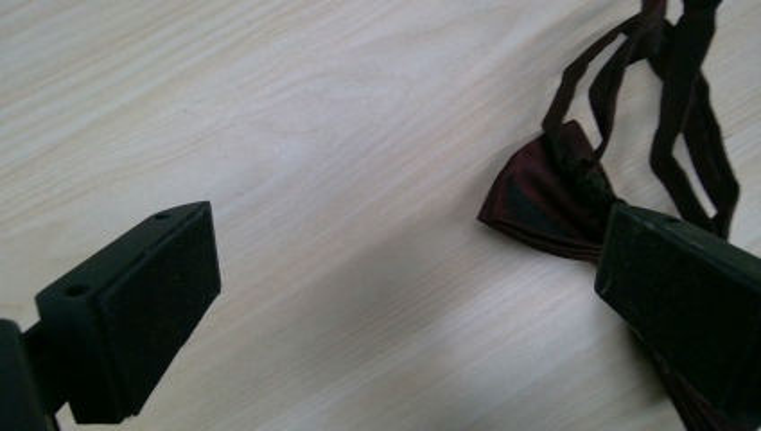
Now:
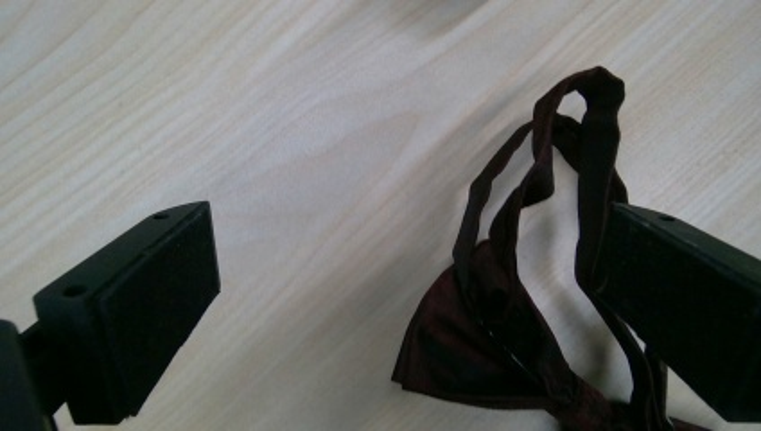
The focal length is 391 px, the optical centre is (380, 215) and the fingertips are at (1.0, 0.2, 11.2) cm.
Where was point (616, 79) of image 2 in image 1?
out of view
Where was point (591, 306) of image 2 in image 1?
[664, 192]
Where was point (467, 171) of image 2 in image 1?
[558, 63]
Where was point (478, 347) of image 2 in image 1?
[557, 206]
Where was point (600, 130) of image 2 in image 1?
[696, 30]
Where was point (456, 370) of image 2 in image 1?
[536, 219]
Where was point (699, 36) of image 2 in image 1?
out of view
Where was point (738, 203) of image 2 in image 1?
out of view
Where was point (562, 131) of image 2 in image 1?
[655, 36]
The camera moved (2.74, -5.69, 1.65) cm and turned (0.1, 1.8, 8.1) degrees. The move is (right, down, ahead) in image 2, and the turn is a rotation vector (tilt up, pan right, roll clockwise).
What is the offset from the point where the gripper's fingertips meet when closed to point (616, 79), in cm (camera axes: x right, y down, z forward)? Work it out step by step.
Same point in image 1: out of view, so can't triangulate
Estimated depth ≈ 12.4 cm
Right of the camera = (x - centre x) × depth / focal length = (616 - 380) × 12.4 / 391 = 7.5 cm
Down from the camera = (y - centre y) × depth / focal length = (79 - 215) × 12.4 / 391 = -4.3 cm
From the fingertips = (right, down, depth) - fingertips = (7.5, -4.3, 12.4) - (1.0, 0.2, 11.2) = (6.5, -4.5, 1.2) cm
Between the fingers? no
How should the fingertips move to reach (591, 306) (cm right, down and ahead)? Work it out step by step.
Same point in image 1: (664, 192)
Lens distortion: small
Without the rotation = (664, 192) rotated by (-0.1, -1.8, -8.1) degrees = (640, 155)
Disparity in y = 155 - 306 = -151 px
Pixels from centre = 155 - 215 = -60 px
Depth = (focal length × move down - pixels from centre × move ahead) / disparity = (391 × (-5.69) - (-60) × 1.65) / (-151) = (-2224.79 - (-99)) / (-151) = -2125.79 / (-151) = 14.1 cm
Right of the camera = (x - centre x) × depth / focal length = (591 - 380) × 14.1 / 391 = 7.6 cm
Down from the camera = (y - centre y) × depth / focal length = (306 - 215) × 14.1 / 391 = 3.3 cm
From the fingertips = (right, down, depth) - fingertips = (7.6, 3.3, 14.1) - (1.0, 0.2, 11.2) = (6.6, 3.1, 2.9) cm
Between the fingers? no
